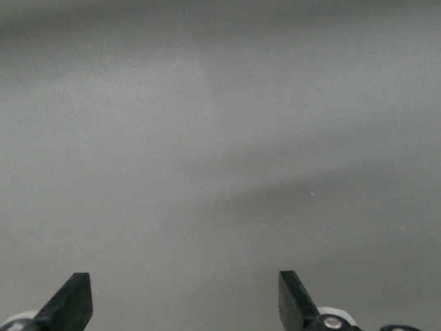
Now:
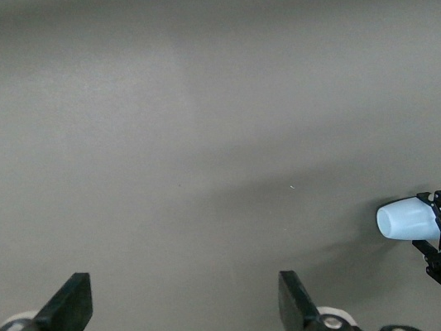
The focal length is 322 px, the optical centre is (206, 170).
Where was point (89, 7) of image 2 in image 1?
[117, 12]
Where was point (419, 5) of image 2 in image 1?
out of view
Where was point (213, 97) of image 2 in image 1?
[236, 102]
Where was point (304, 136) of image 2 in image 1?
[327, 143]
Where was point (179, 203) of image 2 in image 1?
[200, 207]
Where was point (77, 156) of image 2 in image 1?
[100, 158]
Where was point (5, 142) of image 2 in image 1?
[31, 143]
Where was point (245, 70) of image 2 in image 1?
[268, 76]
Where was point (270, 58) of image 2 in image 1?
[294, 64]
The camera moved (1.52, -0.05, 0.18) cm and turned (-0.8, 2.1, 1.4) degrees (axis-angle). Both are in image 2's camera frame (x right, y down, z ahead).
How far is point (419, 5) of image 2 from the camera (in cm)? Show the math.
Match in image 1: out of view, so can't triangulate
Estimated depth ≈ 50.9 cm
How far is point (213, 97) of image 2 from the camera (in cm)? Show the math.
Match in image 1: (236, 102)
Lens distortion: small
Corrected for the turn = (236, 102) rotated by (0.8, -2.1, -1.4) degrees = (222, 97)
Disparity in x = 222 − 213 = 9 px, too small to triangulate
Estimated depth ≈ 51.2 cm
